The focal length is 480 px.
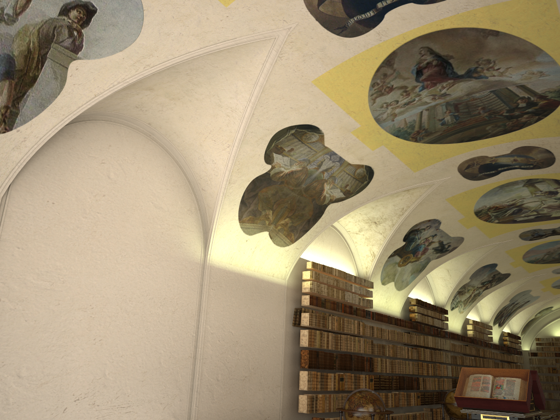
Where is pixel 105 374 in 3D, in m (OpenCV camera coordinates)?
(-3.21, 2.85, 8.90)

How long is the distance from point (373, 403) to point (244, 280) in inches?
165

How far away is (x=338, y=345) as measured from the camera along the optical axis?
1441cm

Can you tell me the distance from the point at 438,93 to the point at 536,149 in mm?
3968

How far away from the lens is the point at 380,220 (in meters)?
16.1

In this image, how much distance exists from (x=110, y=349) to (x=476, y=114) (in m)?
9.23

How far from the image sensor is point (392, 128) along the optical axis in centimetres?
1143

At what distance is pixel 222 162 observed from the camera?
35.1 ft

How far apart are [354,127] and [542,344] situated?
3140 cm

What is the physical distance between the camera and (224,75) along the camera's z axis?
9.13 metres

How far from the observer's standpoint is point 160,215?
34.4ft

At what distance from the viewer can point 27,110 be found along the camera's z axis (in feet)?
25.0

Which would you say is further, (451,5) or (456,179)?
(456,179)

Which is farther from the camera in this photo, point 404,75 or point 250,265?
point 250,265

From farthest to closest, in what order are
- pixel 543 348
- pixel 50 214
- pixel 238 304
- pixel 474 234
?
pixel 543 348 → pixel 474 234 → pixel 238 304 → pixel 50 214

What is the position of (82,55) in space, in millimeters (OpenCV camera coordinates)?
(-3077, -2563, 7568)

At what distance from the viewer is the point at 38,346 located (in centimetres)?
800

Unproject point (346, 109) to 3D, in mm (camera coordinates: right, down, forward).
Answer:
(1451, -2395, 10500)

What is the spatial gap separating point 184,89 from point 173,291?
4246 millimetres

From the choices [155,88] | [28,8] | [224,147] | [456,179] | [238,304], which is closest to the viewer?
[28,8]

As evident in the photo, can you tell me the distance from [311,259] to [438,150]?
505 cm

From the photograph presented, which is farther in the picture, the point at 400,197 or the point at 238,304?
the point at 400,197

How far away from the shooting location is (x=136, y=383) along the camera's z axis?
9.41 metres
